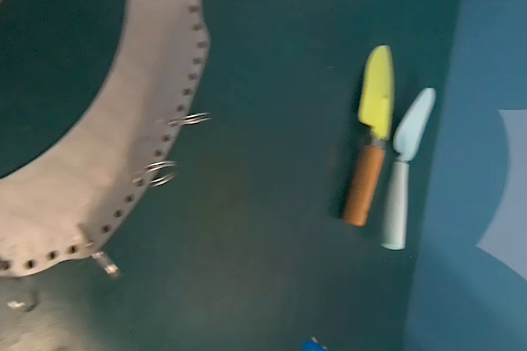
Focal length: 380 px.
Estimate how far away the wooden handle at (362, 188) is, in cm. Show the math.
True size ~ 7.9 cm
Opposite edges: (352, 224), (374, 146)
Size in pixels = sqrt((374 - 352)**2 + (224 - 146)**2) = 81 px
Distance from the camera = focal length * true size / size in pixels = 380 * 7.9 / 81 = 37.1 cm
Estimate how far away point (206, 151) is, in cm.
24.8
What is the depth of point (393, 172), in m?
0.478
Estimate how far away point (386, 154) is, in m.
0.476
